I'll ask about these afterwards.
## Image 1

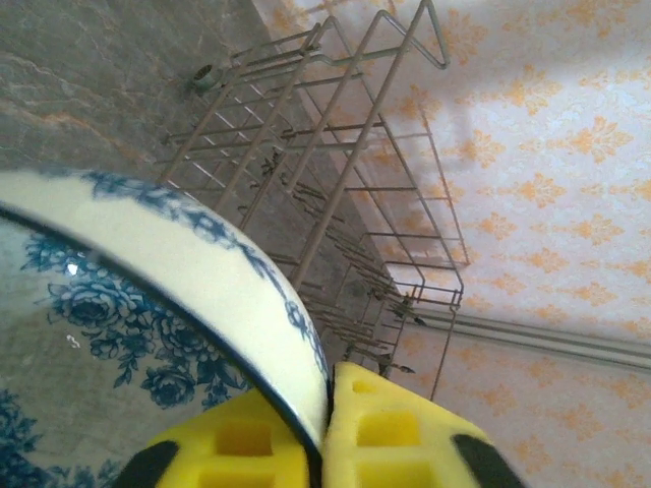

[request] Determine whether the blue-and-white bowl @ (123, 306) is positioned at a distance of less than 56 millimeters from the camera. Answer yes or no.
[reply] no
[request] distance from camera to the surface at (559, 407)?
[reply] 658 millimeters.
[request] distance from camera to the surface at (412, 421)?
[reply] I'd estimate 70 millimeters.
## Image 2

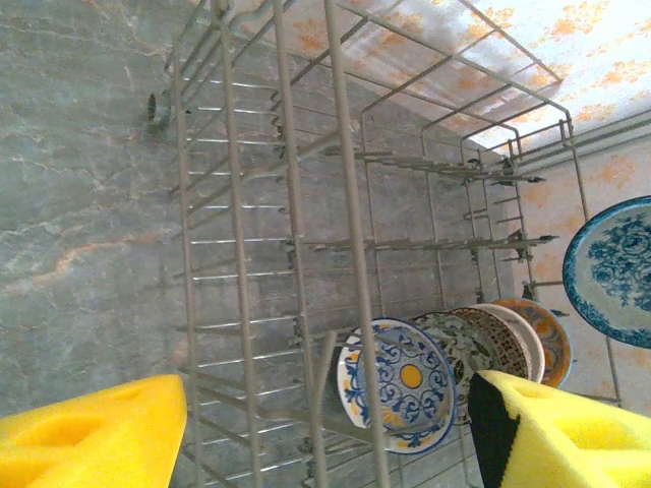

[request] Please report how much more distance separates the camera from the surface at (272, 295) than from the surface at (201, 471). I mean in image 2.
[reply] Looks like 69 millimeters.
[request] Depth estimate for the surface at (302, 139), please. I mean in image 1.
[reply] Maybe 562 millimeters.
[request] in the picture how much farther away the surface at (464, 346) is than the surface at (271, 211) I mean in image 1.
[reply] The surface at (464, 346) sits 277 millimeters further back.
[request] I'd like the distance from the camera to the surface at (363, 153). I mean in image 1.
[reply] 592 millimeters.
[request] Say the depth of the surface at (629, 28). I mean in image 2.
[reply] I'd say 443 millimeters.
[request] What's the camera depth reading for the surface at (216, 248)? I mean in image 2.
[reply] Somewhere near 371 millimeters.
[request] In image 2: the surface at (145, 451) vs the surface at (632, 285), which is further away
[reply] The surface at (632, 285) is deeper.
